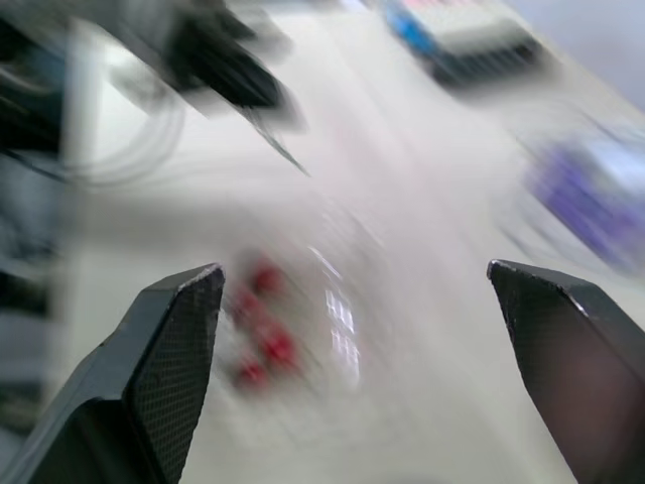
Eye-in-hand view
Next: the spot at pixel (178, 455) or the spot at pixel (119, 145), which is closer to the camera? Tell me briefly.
Pretty sure it's the spot at pixel (178, 455).
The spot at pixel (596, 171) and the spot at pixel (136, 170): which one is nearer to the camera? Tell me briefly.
It looks like the spot at pixel (596, 171) is nearer.
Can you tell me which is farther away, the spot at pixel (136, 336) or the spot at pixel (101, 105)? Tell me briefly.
The spot at pixel (101, 105) is the more distant one.
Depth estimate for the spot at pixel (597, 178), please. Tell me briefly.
Close to 36.7 cm.
